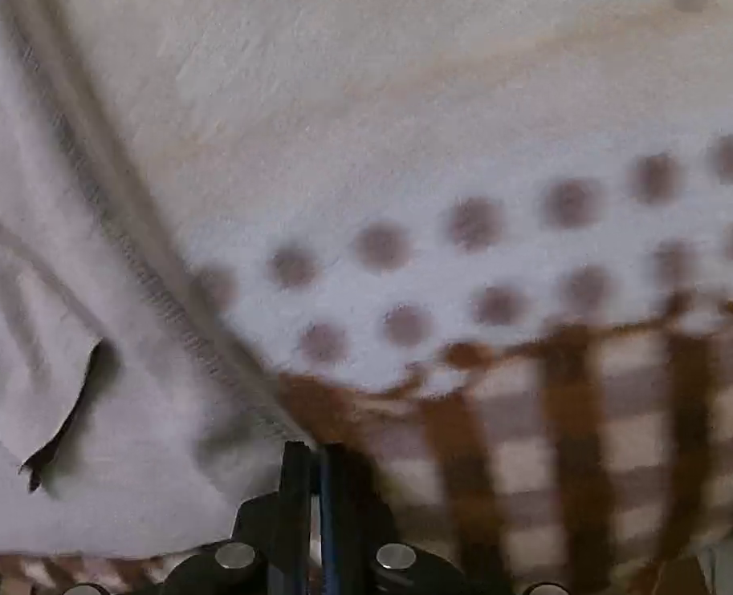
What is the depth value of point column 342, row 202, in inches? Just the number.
3.7
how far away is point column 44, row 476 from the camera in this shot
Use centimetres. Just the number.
14.5
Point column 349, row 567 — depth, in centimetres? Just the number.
7.4
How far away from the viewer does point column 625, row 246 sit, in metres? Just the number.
0.088
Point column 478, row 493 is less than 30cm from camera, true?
yes
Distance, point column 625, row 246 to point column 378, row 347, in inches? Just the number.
2.2
